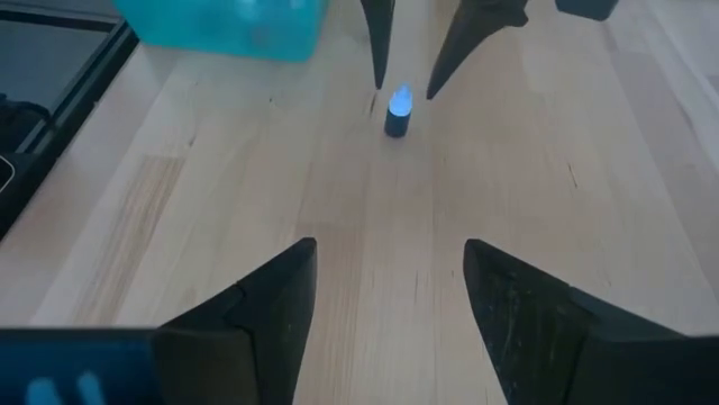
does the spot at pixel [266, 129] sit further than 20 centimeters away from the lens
yes
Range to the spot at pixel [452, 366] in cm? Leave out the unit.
20.8
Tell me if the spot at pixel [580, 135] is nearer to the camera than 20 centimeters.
no
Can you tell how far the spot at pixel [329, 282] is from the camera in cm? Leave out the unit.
23.0
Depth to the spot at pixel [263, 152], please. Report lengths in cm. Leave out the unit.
28.3
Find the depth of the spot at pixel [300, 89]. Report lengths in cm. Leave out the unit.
32.4
